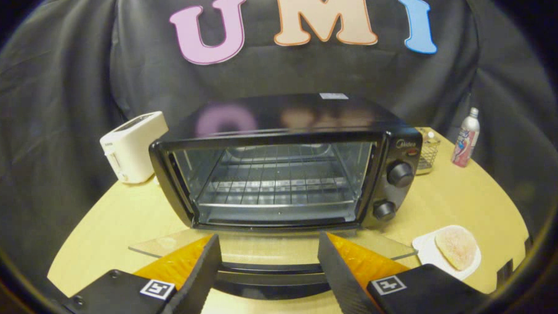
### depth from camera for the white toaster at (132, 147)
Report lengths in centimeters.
40.5 centimeters

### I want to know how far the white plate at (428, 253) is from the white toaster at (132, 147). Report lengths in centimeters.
66.1 centimeters

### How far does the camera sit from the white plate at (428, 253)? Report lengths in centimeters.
21.7 centimeters

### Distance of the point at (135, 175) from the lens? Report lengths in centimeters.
43.5 centimeters

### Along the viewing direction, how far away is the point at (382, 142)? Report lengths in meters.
0.202 meters

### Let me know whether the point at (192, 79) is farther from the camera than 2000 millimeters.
no

